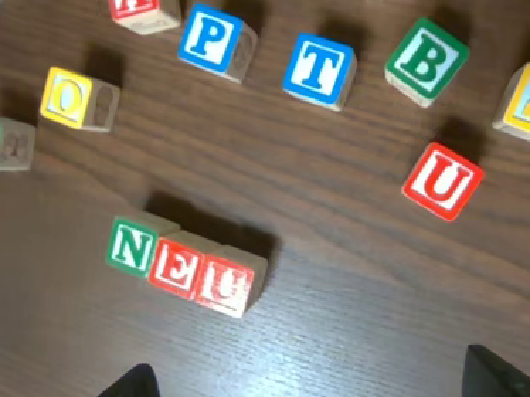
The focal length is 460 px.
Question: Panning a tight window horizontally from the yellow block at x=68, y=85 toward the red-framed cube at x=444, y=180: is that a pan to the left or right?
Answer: Right.

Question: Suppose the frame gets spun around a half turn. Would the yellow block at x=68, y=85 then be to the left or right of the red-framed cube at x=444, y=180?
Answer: Right.

